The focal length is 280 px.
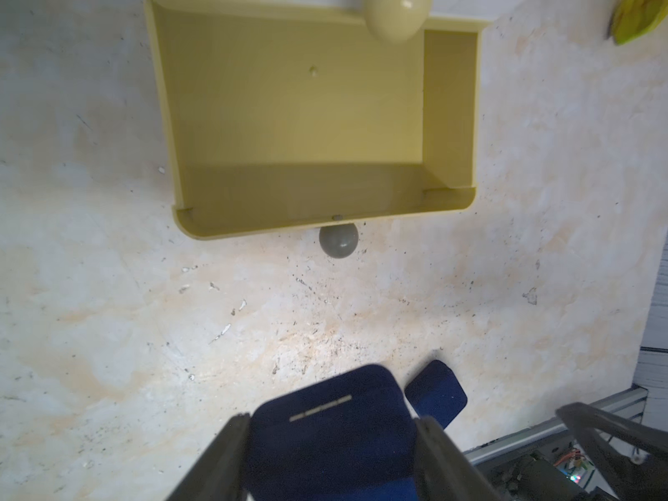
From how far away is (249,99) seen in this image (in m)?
0.196

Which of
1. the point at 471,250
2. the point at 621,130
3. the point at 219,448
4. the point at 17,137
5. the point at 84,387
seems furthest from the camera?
the point at 621,130

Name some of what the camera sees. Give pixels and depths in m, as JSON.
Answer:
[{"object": "navy brooch box", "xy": [329, 416], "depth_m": 0.082}, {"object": "grey knob", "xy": [339, 241], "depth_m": 0.195}]

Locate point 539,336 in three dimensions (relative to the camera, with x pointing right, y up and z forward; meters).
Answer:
(0.263, -0.104, 0.367)

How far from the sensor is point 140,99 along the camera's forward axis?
0.174m

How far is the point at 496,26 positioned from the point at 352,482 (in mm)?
348

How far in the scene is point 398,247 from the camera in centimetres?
26.4

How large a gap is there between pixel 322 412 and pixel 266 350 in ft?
0.514

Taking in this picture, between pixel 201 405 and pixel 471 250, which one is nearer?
pixel 201 405

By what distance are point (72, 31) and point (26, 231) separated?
4.35 inches

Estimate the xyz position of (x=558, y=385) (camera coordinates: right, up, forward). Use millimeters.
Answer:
(319, -180, 403)

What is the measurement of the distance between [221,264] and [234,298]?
0.027 m

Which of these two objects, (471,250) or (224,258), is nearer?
(224,258)

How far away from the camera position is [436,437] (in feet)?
0.255

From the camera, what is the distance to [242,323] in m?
0.217

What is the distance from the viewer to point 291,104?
0.207 metres

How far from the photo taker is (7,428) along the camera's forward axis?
167 mm

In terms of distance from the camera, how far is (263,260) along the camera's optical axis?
21.7cm
